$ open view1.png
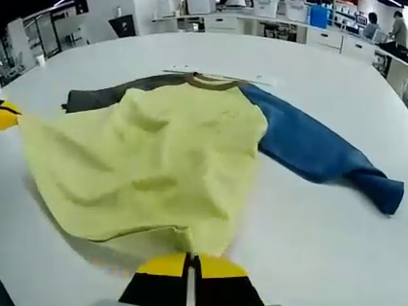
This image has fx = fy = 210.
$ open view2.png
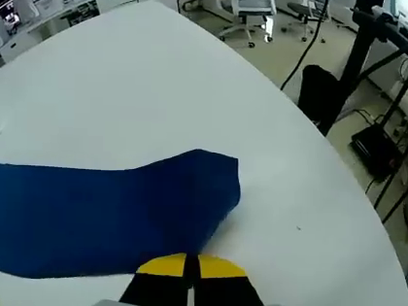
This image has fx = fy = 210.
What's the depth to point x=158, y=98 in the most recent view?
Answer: 254 mm
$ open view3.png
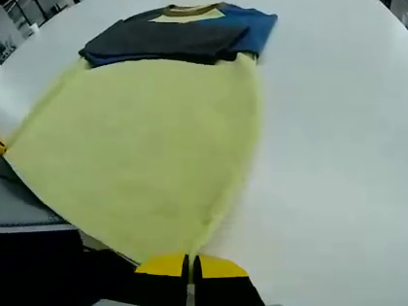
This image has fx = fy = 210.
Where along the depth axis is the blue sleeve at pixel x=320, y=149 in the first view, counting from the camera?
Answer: 262 mm
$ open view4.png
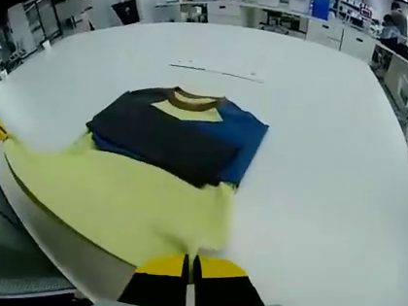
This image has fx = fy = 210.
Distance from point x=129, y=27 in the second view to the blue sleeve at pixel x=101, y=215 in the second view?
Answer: 515 mm
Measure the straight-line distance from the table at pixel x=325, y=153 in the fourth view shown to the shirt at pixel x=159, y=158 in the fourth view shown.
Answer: 291 mm
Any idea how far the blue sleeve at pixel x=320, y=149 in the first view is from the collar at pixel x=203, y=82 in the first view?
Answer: 276 mm
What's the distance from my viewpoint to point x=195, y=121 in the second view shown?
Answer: 226 mm
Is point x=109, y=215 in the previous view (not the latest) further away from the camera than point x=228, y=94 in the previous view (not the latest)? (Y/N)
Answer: N
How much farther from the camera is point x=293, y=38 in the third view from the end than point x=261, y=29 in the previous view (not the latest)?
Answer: 1877 mm
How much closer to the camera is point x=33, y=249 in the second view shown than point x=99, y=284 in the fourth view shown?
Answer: 63 mm
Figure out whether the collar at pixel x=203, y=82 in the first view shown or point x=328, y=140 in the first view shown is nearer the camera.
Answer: point x=328, y=140 in the first view shown
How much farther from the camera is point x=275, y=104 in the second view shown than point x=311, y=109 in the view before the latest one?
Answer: 71 mm
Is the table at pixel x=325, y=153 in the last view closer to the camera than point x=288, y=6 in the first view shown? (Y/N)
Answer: Y
